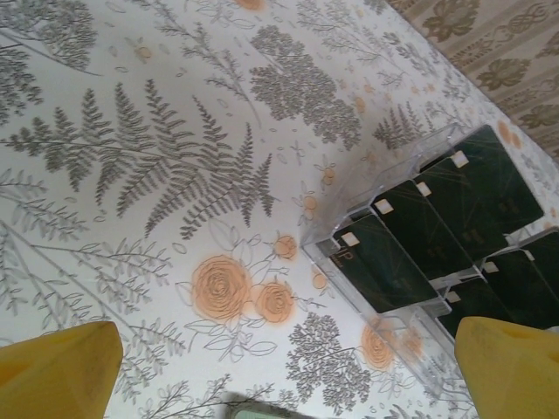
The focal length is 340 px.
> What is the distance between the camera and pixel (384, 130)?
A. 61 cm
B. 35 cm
B. 35 cm
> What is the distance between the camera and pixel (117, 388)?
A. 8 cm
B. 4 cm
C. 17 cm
C. 17 cm
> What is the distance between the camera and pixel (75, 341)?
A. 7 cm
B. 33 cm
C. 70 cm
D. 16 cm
A. 7 cm
